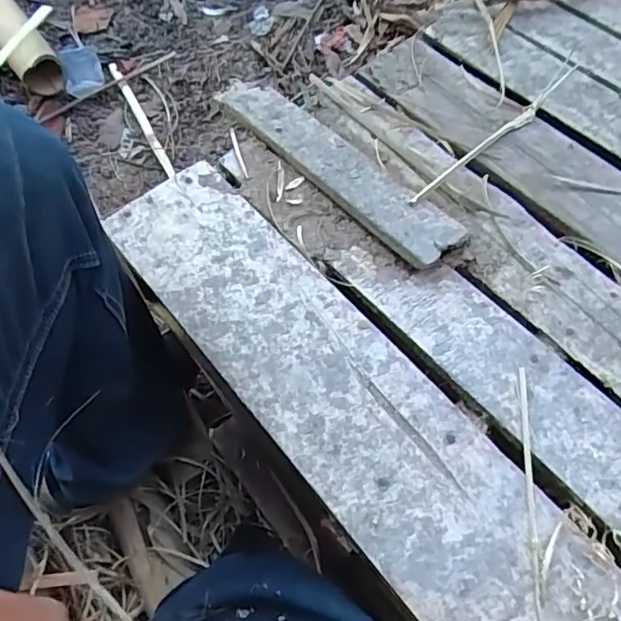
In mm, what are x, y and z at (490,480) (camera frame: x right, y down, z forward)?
(125, 118, 368)

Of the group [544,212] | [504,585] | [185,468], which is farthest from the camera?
[185,468]

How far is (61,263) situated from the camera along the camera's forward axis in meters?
0.32

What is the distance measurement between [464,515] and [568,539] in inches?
2.63

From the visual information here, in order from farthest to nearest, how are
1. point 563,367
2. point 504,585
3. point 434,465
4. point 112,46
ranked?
point 112,46 > point 563,367 > point 434,465 > point 504,585

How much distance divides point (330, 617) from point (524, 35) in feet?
2.05

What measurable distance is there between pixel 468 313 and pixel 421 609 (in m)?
0.22

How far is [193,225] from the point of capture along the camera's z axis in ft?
1.59

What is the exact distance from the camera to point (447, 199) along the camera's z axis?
19.15 inches

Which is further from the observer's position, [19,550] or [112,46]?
[112,46]

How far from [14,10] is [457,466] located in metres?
1.13

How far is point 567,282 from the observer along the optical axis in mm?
446

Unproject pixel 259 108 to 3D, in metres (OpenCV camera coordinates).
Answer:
(-0.052, -0.208, 0.548)

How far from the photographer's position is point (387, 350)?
0.42m

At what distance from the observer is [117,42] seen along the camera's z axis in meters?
1.09

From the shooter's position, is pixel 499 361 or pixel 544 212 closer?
pixel 499 361

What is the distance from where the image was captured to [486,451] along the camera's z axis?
37.9 centimetres

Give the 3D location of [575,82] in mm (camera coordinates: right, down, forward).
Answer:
(284, -244, 569)

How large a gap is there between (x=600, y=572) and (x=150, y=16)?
4.095ft

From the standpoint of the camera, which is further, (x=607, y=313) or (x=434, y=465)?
(x=607, y=313)

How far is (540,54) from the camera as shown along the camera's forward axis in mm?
596

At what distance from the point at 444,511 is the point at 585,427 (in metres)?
0.12

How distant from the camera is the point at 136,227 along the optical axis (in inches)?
19.10
